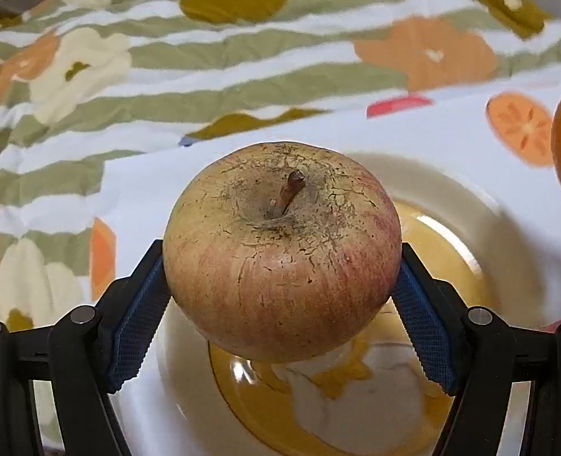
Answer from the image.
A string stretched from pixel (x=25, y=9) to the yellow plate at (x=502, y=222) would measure 146.2 centimeters.
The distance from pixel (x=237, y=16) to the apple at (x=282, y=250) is 70.9 centimeters.
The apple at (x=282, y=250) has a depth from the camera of 8.2 centimeters.
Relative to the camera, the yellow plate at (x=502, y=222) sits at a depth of 17.0 centimeters.
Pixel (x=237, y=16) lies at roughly 62.7 centimeters from the camera.
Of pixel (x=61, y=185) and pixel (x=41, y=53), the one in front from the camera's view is pixel (x=61, y=185).
